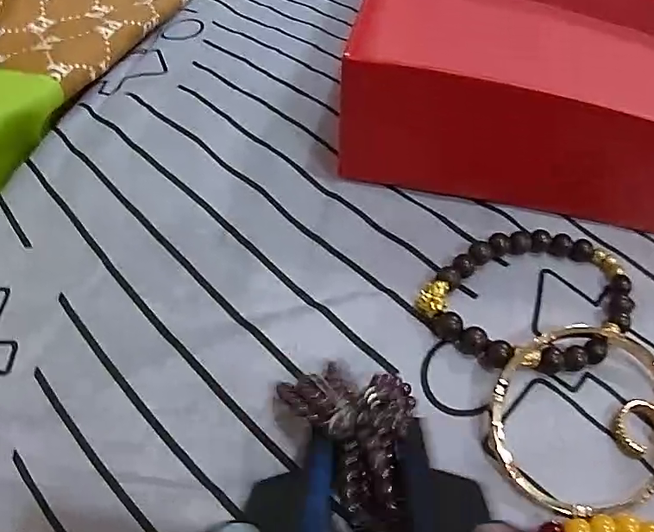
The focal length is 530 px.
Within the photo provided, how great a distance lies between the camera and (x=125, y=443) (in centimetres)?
12.4

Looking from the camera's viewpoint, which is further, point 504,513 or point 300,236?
point 300,236

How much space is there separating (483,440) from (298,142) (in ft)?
0.429

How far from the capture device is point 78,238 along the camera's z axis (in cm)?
16.7

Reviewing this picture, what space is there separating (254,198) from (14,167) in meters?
0.113

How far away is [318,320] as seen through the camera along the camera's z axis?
0.151 m

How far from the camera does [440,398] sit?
13.7 centimetres

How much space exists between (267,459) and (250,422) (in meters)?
0.011

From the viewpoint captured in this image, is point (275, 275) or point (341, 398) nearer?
point (341, 398)

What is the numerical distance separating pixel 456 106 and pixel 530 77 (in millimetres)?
125

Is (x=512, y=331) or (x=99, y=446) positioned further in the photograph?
(x=512, y=331)

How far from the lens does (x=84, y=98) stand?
9.00 inches

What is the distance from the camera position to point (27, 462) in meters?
0.117

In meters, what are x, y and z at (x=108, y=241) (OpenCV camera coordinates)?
(-0.073, -0.009, 0.168)

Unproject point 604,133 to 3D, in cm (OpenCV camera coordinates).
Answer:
(8.8, -4.4, 15.1)

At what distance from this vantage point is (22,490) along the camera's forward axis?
4.43 inches

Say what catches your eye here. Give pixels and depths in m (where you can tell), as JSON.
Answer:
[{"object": "purple coiled bracelet", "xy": [356, 419]}, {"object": "empty red box", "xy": [581, 82], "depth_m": 0.254}, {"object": "thin gold ring bangle", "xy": [581, 419]}]

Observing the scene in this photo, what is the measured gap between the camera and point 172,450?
124 mm
